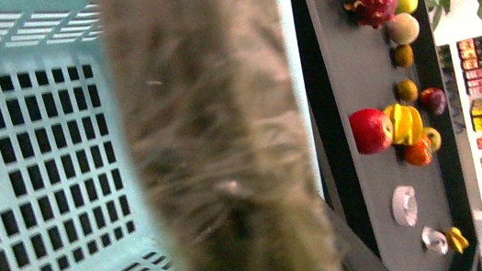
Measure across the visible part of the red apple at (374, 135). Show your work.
True size: about 9.4 cm
Endpoints: (367, 109), (379, 152)
Size in the image = sqrt((379 - 367)^2 + (152 - 109)^2) = 45 px
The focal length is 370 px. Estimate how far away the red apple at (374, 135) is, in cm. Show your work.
Depth = focal length * true size / size in the image = 370 * 9.4 / 45 = 77.3 cm
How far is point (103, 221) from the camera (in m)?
0.34
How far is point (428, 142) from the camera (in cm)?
99.8
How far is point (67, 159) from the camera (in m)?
0.32
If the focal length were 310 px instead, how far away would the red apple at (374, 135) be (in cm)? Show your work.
Depth = focal length * true size / size in the image = 310 * 9.4 / 45 = 64.8 cm
